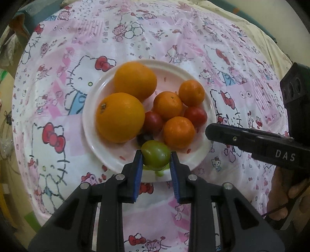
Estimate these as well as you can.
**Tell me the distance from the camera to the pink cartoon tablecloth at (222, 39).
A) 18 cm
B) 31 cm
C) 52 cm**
B)

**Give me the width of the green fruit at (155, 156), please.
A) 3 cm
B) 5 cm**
A)

